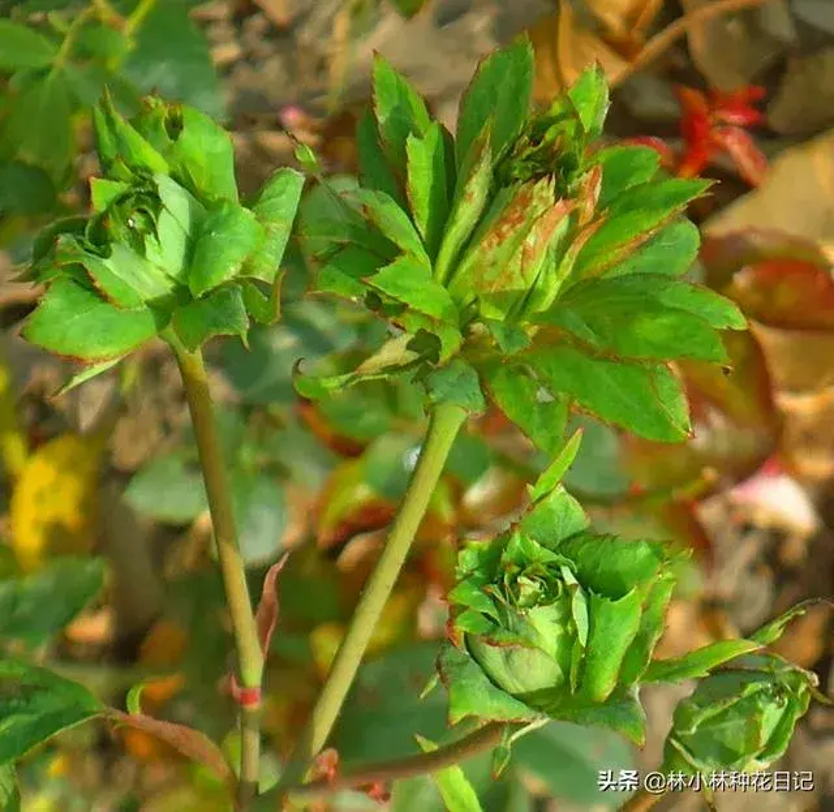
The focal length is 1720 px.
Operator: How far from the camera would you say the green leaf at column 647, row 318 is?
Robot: 220 millimeters
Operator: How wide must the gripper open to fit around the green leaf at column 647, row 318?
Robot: 10 millimeters
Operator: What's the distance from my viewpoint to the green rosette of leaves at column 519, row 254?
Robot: 217 millimeters
